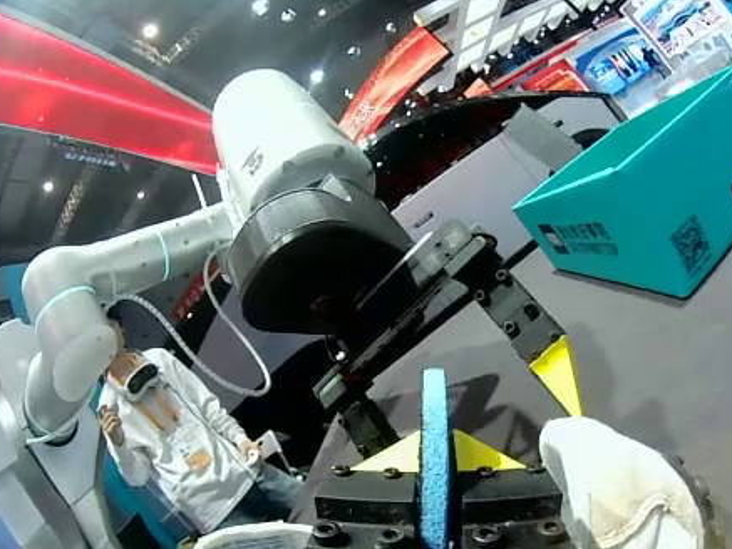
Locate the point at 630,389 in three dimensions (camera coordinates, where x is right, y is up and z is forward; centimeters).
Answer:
(20.0, -8.7, 20.6)

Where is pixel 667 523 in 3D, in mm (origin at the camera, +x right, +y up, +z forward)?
(80, -69, 52)

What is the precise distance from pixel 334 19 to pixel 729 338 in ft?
20.982

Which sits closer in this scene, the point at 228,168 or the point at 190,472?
the point at 228,168

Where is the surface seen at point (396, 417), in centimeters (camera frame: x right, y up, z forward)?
(4.5, -24.0, 56.4)

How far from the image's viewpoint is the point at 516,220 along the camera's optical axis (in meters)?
2.450

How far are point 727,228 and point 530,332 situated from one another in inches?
11.35

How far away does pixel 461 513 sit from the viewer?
6.7cm

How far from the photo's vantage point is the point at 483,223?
8.153ft

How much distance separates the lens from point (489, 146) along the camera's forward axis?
239.2 centimetres

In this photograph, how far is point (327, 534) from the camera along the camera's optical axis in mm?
61

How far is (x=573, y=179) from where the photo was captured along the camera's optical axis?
1.840 ft

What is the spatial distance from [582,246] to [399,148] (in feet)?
7.718

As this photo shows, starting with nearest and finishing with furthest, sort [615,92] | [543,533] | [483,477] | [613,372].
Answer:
[543,533] < [483,477] < [613,372] < [615,92]

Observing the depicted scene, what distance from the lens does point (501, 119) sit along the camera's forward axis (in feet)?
7.941

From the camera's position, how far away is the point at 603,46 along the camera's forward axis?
15.600 ft

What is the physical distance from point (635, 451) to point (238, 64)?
627.5 cm

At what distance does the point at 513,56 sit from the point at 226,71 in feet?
17.685

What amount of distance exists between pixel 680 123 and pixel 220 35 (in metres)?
5.919

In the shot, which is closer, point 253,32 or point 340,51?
point 253,32

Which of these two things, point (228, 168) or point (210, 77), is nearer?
point (228, 168)

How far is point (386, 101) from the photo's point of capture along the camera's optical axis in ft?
19.072

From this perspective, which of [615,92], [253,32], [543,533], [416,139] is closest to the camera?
[543,533]
